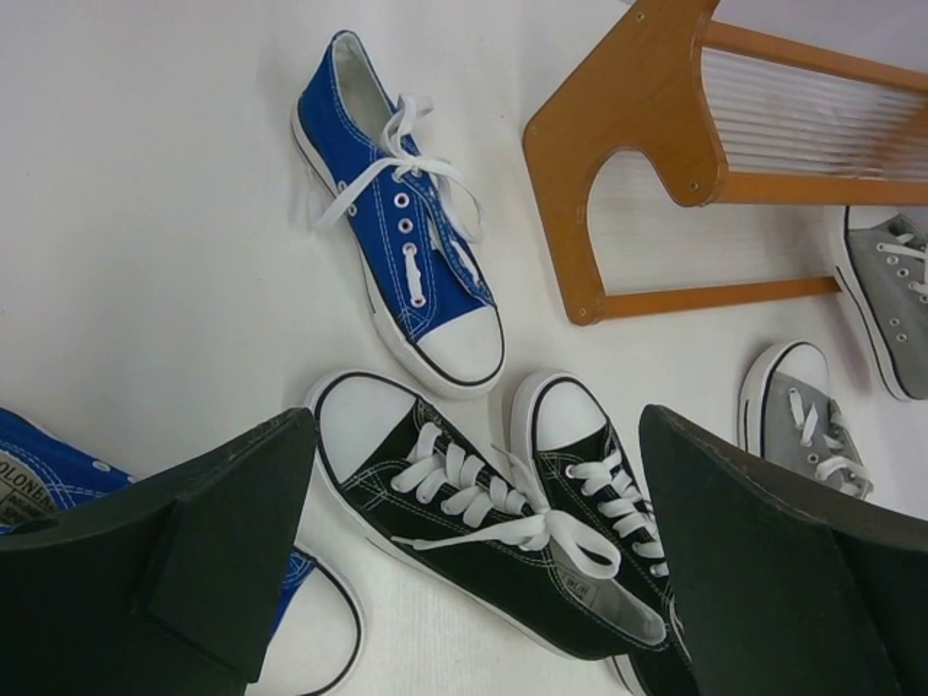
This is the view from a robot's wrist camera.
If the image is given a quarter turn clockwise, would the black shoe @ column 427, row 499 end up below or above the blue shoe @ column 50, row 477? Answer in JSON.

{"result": "below"}

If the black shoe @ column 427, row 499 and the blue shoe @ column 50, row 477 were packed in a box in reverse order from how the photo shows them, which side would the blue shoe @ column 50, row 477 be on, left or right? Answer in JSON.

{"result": "right"}

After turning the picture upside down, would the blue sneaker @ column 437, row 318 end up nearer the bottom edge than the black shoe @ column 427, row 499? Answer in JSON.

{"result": "yes"}

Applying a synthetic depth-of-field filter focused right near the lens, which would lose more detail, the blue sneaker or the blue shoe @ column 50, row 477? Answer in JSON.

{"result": "the blue sneaker"}

